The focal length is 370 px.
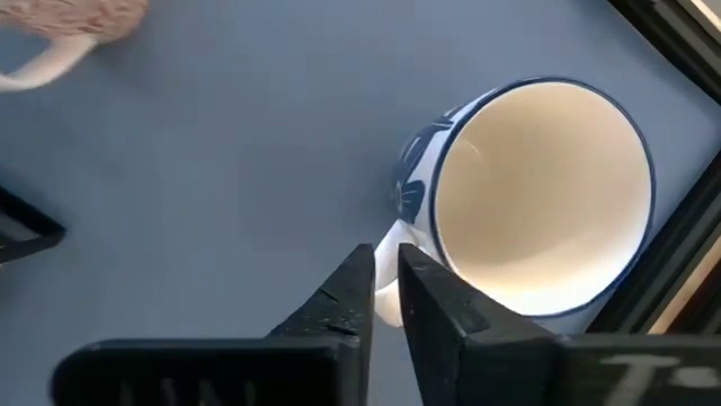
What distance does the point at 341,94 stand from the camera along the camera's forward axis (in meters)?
0.224

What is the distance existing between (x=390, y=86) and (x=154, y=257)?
17.7 cm

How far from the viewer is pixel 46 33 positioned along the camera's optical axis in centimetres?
16.2

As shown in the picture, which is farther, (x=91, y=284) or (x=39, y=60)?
(x=91, y=284)

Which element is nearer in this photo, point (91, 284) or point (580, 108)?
point (580, 108)

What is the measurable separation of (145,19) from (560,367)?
25.0 cm

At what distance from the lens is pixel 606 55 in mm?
243

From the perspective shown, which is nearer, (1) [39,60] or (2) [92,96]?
(1) [39,60]

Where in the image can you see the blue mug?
[541,192]

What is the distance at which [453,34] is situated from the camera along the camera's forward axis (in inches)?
8.96

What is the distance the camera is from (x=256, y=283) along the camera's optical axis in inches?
9.09

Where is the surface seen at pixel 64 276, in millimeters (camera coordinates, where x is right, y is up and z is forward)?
(-175, -43, 215)

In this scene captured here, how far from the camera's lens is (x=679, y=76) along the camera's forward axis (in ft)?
0.829

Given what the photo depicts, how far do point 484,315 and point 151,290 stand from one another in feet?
0.718

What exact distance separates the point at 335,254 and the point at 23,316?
0.615 feet

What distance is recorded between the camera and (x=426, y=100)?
231 millimetres

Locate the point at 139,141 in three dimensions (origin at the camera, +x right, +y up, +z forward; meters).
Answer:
(-0.128, 0.037, 0.212)

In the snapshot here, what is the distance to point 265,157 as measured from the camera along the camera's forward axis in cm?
22.2
